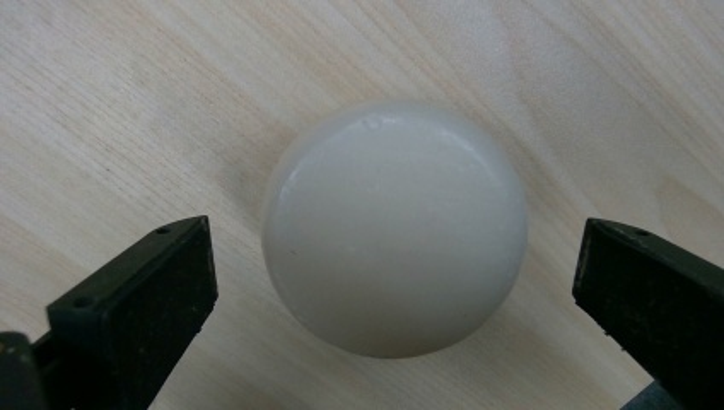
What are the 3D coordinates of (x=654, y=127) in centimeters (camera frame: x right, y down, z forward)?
(9.2, -2.4, 11.5)

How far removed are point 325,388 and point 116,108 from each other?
0.118 m

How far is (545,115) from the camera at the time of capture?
11.4 cm

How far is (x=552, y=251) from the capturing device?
126 mm

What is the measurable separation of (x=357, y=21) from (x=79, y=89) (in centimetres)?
8.5

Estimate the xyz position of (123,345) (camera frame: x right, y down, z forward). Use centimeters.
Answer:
(-3.7, 2.2, 5.8)

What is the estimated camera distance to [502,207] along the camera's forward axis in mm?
89

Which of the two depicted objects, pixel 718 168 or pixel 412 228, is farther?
pixel 718 168

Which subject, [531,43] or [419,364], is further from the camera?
[419,364]

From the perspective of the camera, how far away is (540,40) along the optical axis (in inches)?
4.27

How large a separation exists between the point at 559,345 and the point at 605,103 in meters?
0.086

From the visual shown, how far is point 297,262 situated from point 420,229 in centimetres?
3.1

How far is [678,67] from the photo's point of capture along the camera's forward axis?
111 millimetres

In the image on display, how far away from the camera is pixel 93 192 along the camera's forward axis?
118mm

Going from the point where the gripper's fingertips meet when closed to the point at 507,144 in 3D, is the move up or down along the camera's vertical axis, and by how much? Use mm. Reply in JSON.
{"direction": "up", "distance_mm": 25}

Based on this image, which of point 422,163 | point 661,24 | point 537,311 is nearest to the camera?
point 422,163

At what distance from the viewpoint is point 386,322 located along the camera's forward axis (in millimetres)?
93

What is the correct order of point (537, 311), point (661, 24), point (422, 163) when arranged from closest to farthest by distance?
point (422, 163)
point (661, 24)
point (537, 311)

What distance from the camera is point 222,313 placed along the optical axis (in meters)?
0.130

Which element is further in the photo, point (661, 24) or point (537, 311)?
point (537, 311)

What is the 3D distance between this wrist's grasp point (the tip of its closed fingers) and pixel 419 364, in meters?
0.059

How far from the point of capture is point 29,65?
10.8 centimetres

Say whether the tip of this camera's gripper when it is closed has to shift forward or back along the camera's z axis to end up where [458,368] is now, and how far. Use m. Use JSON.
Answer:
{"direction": "forward", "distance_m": 0.025}

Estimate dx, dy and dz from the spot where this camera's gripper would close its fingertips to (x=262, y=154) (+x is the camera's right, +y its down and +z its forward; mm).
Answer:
(-40, -22, 3)

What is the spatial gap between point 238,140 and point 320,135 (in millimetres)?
41

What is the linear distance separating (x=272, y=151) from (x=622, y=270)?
0.311 feet

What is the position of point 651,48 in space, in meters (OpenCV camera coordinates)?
(0.086, -0.046, 0.109)
